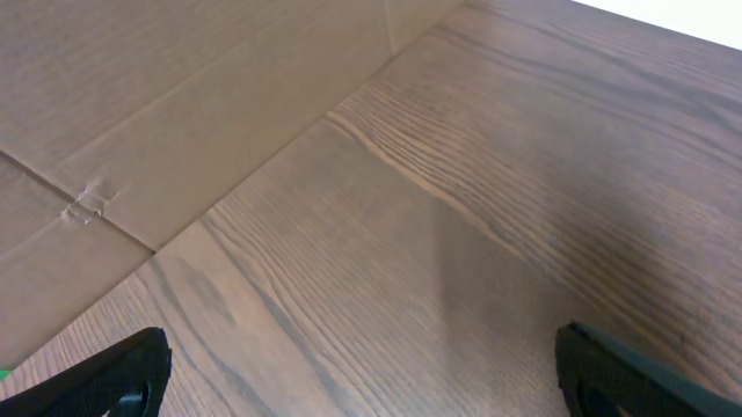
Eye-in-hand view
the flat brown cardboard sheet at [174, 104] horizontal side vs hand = left
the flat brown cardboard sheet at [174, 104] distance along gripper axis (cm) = 27.8
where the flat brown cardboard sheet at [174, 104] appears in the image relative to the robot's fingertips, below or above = above
